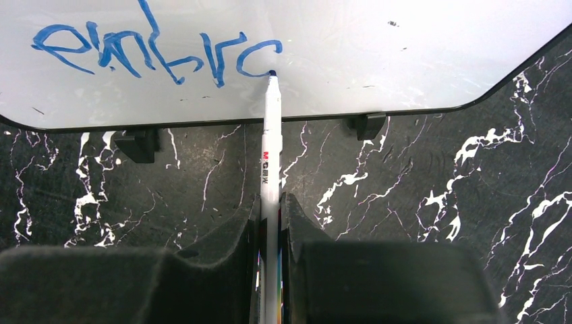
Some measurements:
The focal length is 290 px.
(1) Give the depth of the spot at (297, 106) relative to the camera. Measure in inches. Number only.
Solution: 7.1
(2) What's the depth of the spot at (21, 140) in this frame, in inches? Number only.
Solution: 7.9
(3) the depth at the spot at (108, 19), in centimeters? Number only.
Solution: 10.7
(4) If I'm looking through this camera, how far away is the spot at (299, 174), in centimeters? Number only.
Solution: 23.5
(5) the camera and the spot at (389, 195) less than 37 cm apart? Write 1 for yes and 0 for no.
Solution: 1
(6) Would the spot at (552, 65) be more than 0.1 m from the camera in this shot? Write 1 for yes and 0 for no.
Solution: 1
